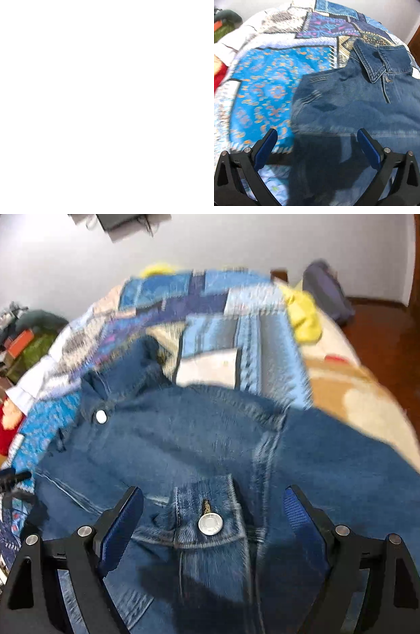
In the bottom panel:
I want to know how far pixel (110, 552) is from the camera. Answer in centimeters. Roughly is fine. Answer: about 6 cm
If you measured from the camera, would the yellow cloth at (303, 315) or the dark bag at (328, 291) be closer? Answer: the yellow cloth
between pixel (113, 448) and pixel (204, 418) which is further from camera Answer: pixel (113, 448)
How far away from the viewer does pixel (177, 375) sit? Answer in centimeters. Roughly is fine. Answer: about 29 cm
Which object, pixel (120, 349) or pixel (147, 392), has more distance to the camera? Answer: pixel (120, 349)
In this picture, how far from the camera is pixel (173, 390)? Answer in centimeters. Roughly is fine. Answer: about 26 cm
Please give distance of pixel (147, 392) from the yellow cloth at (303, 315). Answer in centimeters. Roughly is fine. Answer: about 31 cm
